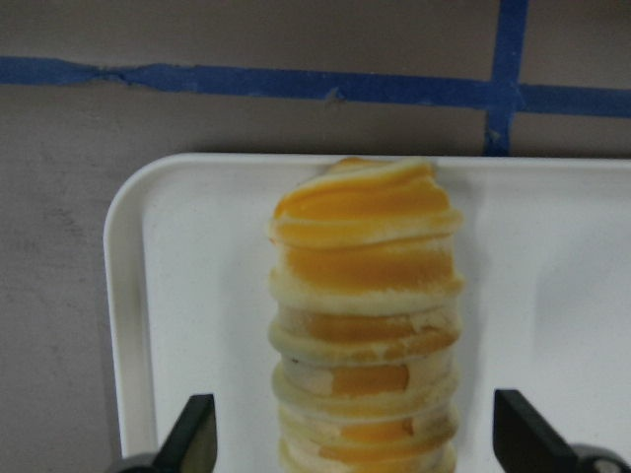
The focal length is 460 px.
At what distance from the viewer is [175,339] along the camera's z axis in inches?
7.37

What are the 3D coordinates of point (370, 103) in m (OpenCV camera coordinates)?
(0.019, -0.048, 0.167)

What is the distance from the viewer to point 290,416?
0.159m

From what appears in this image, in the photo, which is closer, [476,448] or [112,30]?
[112,30]

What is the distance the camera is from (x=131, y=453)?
194 millimetres

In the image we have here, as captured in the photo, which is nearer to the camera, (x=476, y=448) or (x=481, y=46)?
(x=481, y=46)

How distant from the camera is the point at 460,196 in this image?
0.171m

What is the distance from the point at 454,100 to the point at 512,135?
0.025m

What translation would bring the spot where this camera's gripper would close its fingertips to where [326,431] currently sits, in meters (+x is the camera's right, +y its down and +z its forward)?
(-0.009, 0.007, -0.008)

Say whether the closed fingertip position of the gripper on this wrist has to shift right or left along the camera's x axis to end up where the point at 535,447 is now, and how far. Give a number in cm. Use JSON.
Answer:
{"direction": "right", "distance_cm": 4.4}

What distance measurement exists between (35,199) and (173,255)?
0.192 feet

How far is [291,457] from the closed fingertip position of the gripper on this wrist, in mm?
31

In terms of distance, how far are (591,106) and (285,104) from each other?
110 mm

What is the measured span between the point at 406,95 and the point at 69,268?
148 mm

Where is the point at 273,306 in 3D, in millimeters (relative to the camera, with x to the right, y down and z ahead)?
(-18, 28, 183)

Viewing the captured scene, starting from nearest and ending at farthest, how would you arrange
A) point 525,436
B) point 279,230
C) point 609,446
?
point 525,436 → point 279,230 → point 609,446

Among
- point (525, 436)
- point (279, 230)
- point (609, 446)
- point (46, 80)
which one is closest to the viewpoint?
point (525, 436)

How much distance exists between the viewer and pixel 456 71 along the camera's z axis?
16.4 centimetres

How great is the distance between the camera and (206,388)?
7.54 inches

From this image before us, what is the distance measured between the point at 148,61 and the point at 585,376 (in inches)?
8.24

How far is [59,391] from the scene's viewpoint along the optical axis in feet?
0.647

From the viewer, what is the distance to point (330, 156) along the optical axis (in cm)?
16.5

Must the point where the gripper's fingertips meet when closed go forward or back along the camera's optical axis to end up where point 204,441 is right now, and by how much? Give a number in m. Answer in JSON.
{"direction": "back", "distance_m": 0.028}

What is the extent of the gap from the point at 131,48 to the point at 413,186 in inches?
4.44

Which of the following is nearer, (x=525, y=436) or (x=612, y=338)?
(x=525, y=436)

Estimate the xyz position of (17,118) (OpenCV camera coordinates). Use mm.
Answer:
(-114, -45, 173)

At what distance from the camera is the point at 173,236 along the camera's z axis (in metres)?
0.178
